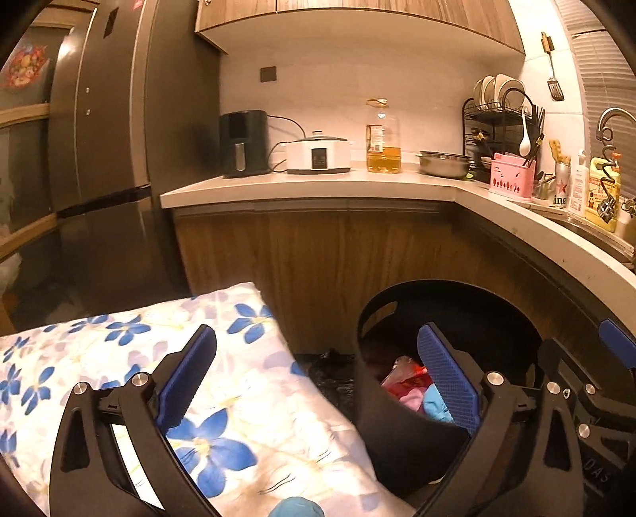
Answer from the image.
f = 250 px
### What's the depth to pixel x=523, y=296?
37 centimetres

### What is the distance between the camera and pixel x=295, y=262?
81 centimetres

### How far is pixel x=340, y=152 from me, looking through this camera?
91 centimetres

